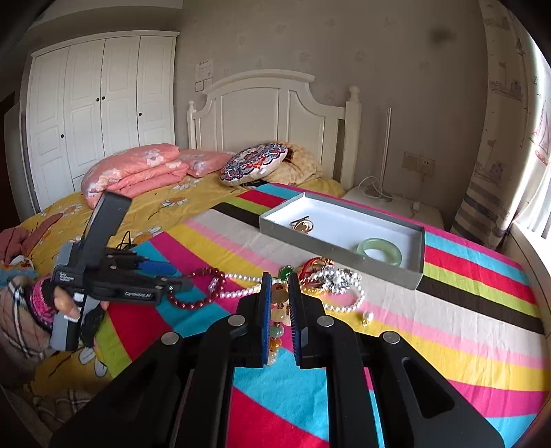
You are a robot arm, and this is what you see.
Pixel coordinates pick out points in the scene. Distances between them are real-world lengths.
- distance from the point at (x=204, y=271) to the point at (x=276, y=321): 209 mm
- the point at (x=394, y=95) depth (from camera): 817 mm
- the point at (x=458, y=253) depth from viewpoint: 329 mm
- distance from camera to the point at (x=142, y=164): 1025 mm
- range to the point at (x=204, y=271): 300 mm
